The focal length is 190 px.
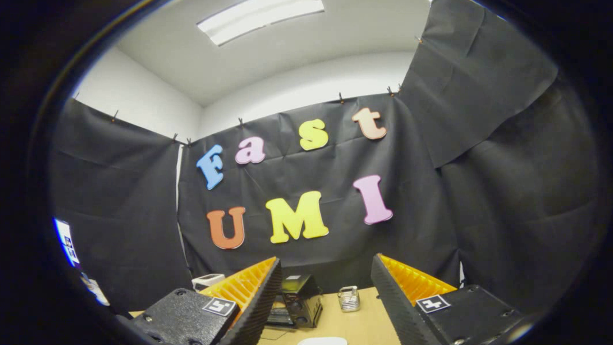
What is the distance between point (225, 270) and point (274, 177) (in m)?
0.84

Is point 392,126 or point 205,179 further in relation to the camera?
point 205,179

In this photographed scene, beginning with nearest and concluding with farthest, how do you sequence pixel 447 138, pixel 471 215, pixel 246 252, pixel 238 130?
pixel 471 215 → pixel 447 138 → pixel 246 252 → pixel 238 130

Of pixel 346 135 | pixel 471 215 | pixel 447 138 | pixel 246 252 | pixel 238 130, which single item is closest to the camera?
pixel 471 215

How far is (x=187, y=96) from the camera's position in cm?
260.1

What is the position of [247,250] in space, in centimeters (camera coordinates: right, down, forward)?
(-39.2, 56.0, 106.0)

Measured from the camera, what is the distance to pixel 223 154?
1498 mm

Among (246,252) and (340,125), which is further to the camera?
(340,125)

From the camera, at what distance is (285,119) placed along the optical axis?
147.9cm

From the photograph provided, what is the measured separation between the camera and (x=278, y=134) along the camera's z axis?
56.21 inches

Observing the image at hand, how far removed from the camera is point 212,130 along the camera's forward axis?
92.00 inches

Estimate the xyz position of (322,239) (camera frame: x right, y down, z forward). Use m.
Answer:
(0.089, 0.440, 1.009)

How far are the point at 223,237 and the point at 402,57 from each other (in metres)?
3.37

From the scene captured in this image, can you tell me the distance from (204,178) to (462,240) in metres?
1.92

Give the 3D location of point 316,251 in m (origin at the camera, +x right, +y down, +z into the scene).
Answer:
(0.053, 0.514, 0.977)

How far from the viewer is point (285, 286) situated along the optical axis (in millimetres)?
523

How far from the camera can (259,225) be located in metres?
1.13

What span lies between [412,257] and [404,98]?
1322mm

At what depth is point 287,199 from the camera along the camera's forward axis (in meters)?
1.18

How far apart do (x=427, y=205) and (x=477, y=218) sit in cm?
32.1

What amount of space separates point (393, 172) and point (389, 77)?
5.435ft

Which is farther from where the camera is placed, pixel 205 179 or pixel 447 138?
pixel 205 179

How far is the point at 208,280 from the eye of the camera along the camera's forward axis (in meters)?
0.78
